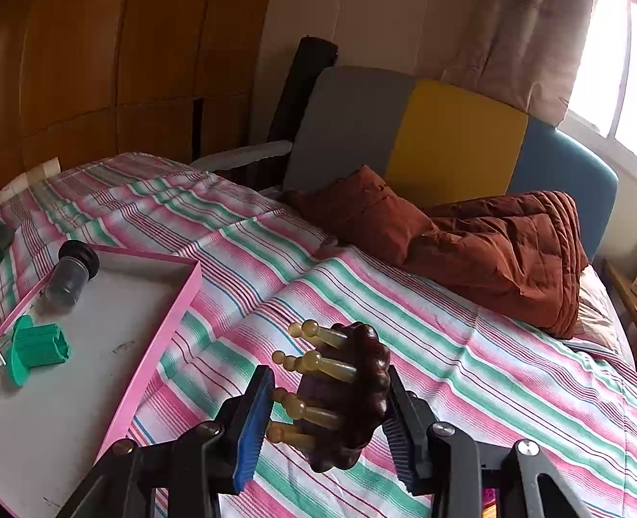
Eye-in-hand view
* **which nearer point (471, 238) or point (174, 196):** Point (471, 238)
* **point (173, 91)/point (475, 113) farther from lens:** Point (173, 91)
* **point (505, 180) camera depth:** 28.8 inches
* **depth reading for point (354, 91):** 36.1 inches
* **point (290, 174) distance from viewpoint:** 43.3 inches
